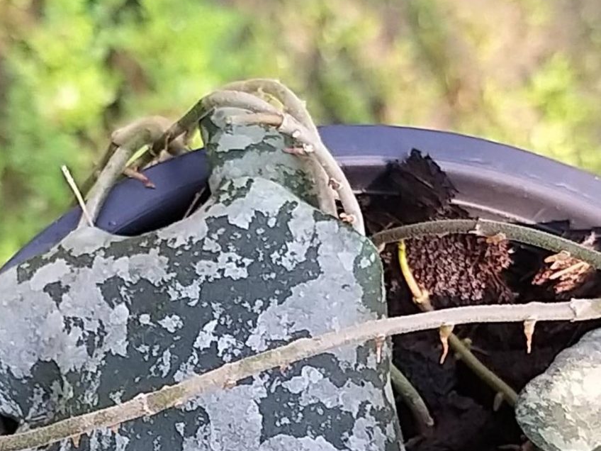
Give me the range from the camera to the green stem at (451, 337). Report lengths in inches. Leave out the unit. 14.9
